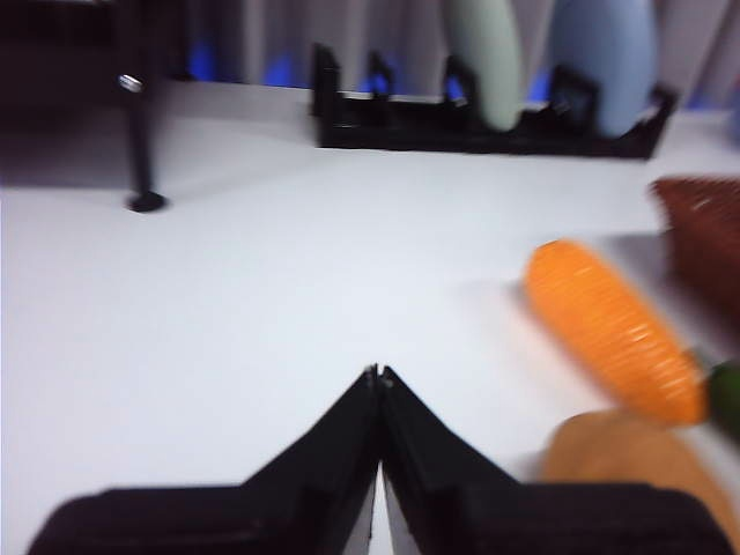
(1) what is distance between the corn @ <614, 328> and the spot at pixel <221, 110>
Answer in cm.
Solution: 48.7
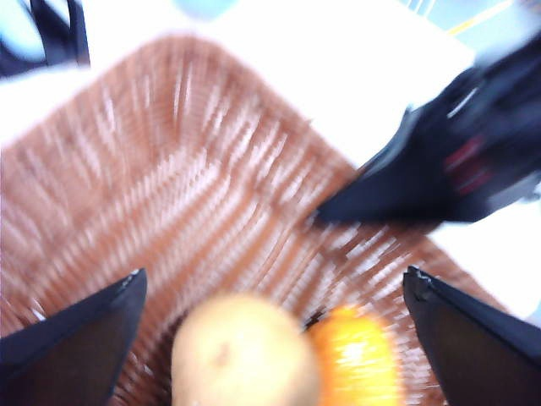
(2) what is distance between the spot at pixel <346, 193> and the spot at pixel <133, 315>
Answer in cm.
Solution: 13.9
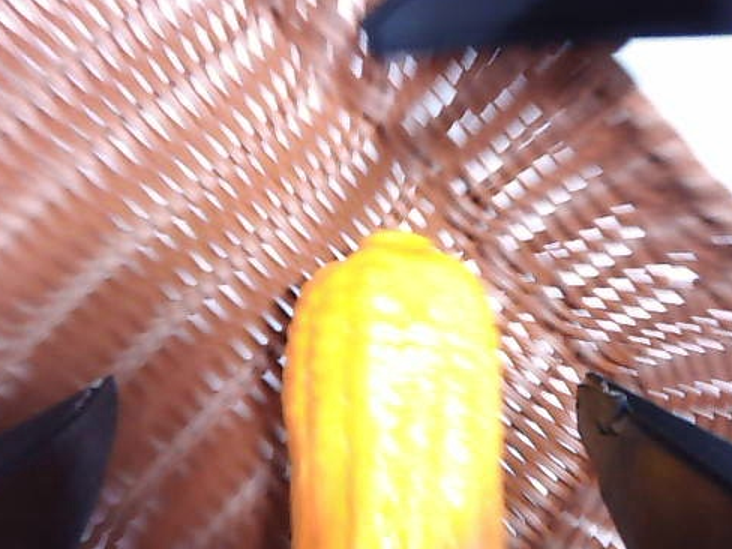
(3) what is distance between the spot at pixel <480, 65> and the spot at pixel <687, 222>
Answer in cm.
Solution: 6.7
